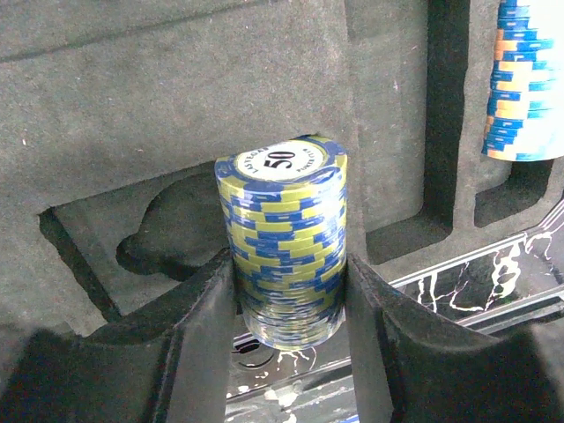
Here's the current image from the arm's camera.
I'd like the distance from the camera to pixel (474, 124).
It's about 0.136m away.
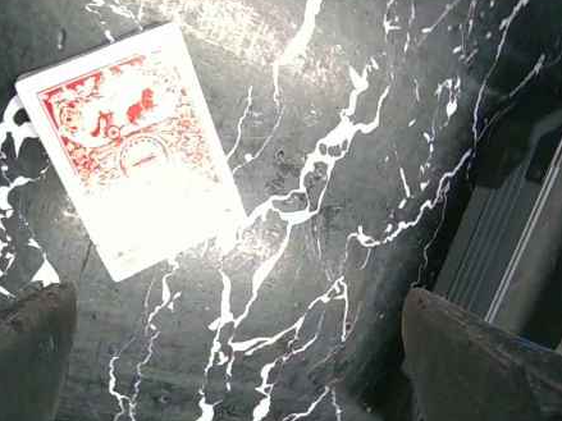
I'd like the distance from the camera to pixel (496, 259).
It's about 0.278m away.
